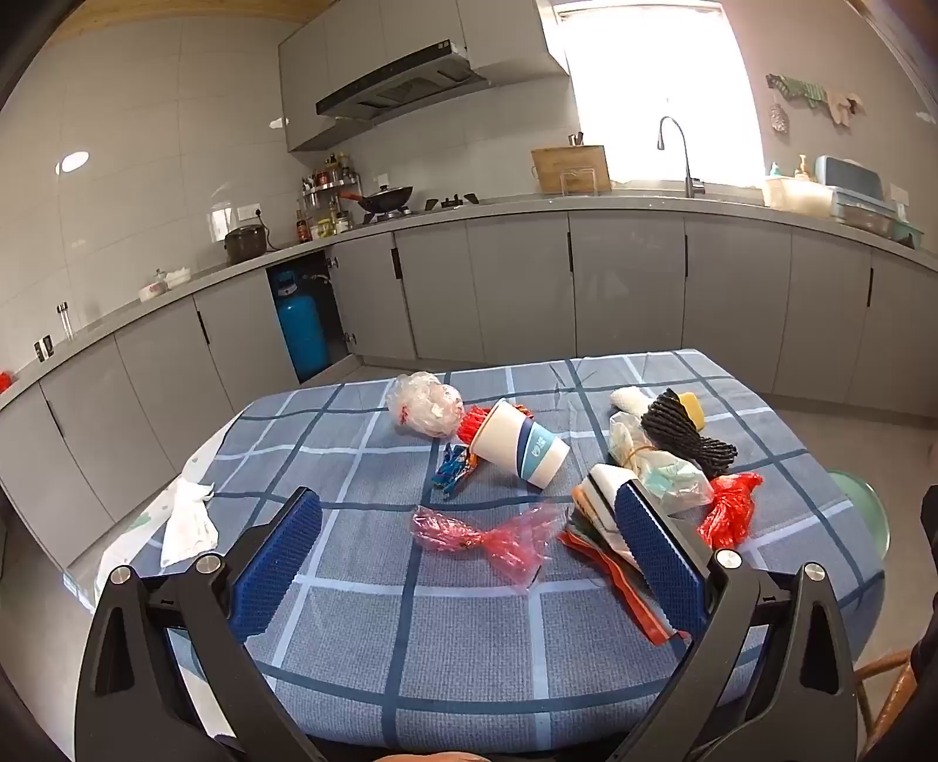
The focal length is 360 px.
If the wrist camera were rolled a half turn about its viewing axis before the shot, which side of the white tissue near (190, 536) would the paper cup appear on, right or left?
left
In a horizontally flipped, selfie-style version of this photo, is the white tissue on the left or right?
right
